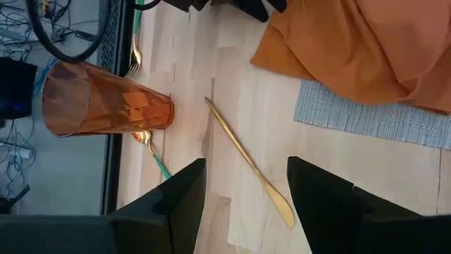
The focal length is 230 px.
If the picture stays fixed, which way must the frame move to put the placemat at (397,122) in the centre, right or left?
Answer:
right
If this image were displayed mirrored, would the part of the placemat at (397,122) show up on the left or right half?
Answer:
left
